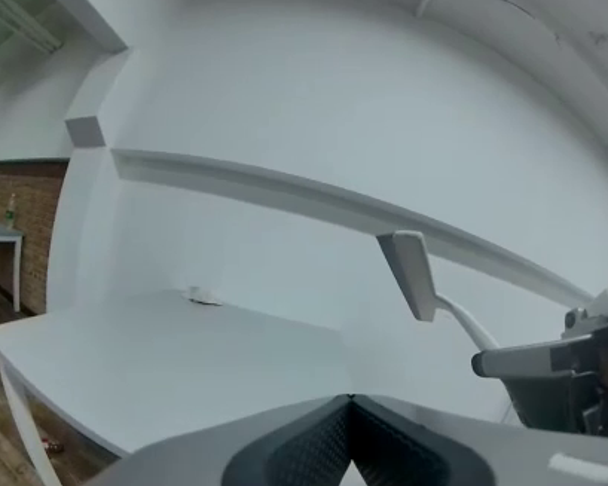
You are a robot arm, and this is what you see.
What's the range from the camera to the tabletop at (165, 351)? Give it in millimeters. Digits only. 569
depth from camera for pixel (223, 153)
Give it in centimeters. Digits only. 115.5
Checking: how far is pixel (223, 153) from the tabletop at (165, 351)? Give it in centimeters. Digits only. 94.9
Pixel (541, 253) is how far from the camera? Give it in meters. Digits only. 1.004
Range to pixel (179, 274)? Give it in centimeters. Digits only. 127.0
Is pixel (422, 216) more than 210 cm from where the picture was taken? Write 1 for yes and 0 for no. 0
